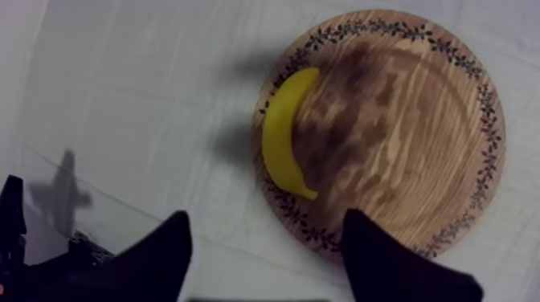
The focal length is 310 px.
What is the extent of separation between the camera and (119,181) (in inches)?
17.17

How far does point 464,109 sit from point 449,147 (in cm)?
4.9

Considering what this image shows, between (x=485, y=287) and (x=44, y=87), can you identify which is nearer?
(x=485, y=287)

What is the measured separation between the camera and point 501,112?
0.301 metres

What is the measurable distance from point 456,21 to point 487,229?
0.874ft

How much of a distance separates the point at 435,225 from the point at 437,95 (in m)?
0.154

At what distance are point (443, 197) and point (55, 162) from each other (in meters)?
0.628

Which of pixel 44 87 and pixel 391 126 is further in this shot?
pixel 44 87

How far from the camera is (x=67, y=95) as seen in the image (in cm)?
45.8

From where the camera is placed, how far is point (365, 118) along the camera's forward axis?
1.154 ft

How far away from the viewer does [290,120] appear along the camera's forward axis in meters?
0.333

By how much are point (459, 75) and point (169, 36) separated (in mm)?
387

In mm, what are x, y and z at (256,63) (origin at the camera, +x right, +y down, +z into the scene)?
(-27, -112, 379)

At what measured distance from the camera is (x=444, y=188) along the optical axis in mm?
332

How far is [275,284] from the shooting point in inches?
15.30

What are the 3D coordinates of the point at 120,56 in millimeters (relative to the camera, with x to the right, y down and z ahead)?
(-248, -150, 426)

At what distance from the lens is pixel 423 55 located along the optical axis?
1.071 feet

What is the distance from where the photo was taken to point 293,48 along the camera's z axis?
0.358 m

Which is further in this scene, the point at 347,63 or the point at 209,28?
the point at 209,28

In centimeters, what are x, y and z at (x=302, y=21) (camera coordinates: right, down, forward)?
(3.0, -16.3, 36.3)

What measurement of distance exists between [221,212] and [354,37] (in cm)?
27.6
